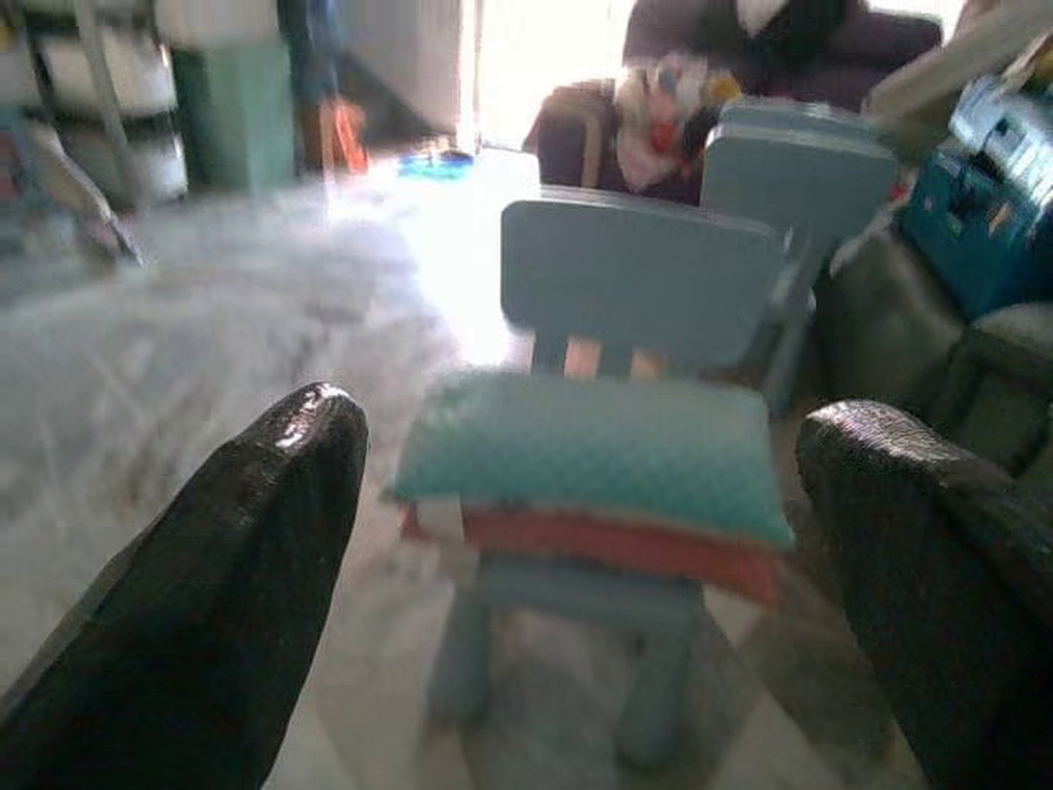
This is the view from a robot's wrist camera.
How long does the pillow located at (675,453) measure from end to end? 0.413 meters
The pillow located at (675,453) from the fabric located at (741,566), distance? 0.149 meters
